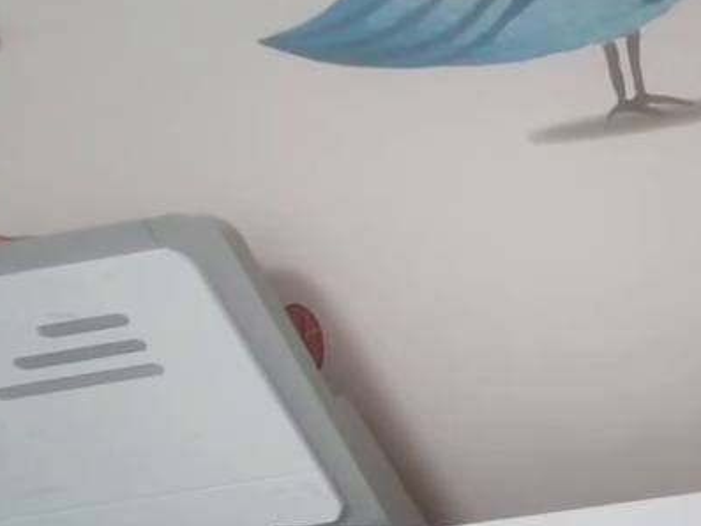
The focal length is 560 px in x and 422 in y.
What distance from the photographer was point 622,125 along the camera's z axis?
68.4 cm

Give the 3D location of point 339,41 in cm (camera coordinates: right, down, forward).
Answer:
(0.5, -31.9, 76.0)

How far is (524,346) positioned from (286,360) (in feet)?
1.046

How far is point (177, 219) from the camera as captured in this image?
2.513 ft

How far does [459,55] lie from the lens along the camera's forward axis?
728 millimetres

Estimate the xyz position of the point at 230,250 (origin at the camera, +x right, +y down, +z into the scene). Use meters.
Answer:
(-0.120, -0.011, 0.754)

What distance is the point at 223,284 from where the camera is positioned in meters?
0.760

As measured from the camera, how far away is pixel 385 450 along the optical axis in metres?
0.923

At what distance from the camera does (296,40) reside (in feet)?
2.558

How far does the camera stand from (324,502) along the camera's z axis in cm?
77.2

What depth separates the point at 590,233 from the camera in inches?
29.40

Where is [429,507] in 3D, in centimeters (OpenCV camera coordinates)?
(10.6, 55.0, 92.3)

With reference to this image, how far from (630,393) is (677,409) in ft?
0.285

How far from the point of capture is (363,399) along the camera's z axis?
2.988 ft
